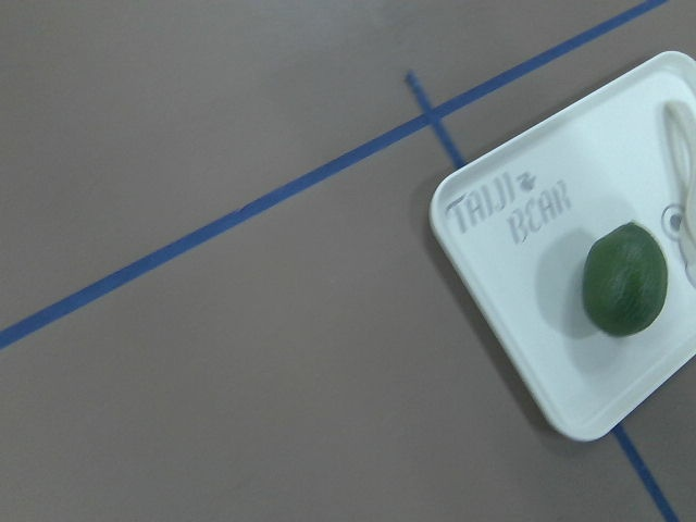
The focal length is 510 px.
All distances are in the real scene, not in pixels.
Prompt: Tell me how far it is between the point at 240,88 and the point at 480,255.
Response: 21.4 cm

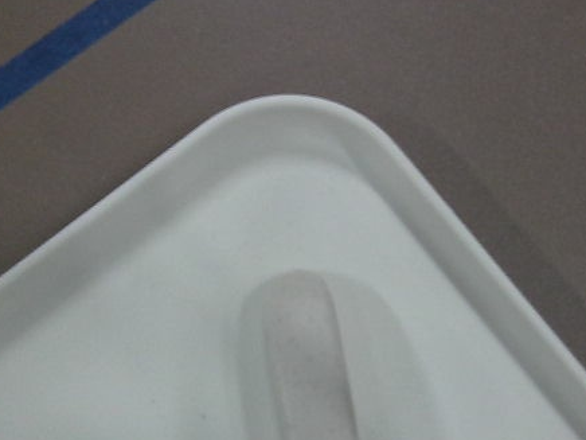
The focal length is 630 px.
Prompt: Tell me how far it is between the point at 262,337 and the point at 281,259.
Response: 2.0 cm

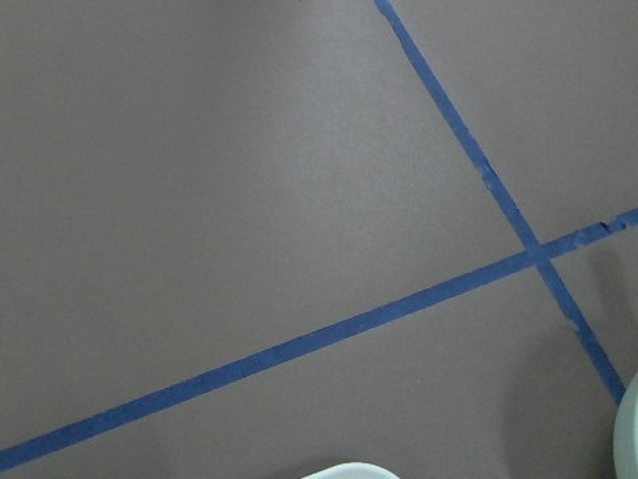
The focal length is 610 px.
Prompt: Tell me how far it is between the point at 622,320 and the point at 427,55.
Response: 20.3 cm

